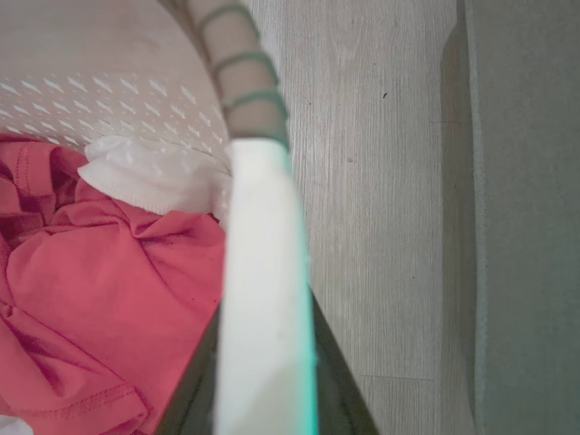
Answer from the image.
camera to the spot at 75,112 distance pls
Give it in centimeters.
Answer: 15 centimeters
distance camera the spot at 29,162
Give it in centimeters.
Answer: 16 centimeters
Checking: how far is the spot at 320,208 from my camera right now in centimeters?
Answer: 41 centimeters
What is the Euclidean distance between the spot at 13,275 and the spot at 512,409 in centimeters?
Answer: 30 centimeters
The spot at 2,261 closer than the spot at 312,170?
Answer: Yes
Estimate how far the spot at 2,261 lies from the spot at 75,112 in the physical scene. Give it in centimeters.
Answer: 9 centimeters
